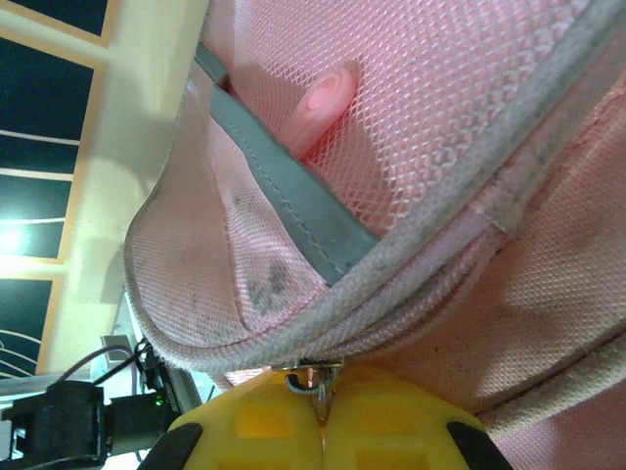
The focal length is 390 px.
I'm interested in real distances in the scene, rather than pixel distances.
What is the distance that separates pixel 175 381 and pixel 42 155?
1.222ft

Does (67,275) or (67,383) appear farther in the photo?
(67,275)

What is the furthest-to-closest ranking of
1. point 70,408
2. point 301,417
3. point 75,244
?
point 75,244
point 70,408
point 301,417

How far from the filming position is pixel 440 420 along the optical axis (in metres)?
0.063

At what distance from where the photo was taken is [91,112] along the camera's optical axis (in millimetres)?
547

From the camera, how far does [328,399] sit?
0.071m

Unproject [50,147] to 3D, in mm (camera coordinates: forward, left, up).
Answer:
(543, 373, 130)

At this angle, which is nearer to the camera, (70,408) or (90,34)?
(70,408)

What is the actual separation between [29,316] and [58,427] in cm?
36.6

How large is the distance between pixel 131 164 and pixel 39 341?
14.45 inches

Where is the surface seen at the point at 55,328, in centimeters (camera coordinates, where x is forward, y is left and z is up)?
(68.4, 46.0, -16.0)

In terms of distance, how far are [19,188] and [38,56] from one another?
0.186 meters

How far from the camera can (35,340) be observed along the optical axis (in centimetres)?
67.7

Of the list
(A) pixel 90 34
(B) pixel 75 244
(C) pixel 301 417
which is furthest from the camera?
(B) pixel 75 244

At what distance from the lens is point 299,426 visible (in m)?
0.063

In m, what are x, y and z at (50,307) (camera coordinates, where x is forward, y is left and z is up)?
(0.661, 0.453, -0.119)

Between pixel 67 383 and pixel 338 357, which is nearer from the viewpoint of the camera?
pixel 338 357

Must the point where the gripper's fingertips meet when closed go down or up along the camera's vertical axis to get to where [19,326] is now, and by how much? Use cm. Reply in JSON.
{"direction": "down", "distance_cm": 11.4}

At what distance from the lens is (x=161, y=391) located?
465 millimetres

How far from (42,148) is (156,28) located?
0.763 ft

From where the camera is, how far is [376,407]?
0.229ft

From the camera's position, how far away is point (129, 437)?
1.352 feet

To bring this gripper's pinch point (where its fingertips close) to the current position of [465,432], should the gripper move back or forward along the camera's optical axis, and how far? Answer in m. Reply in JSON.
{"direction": "back", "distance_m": 0.034}

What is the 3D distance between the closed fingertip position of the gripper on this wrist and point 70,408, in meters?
0.406

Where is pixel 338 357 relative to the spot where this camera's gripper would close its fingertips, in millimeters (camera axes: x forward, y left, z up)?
(-16, -3, 11)

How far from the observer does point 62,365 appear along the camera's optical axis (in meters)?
0.728

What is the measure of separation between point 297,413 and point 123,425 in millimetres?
435
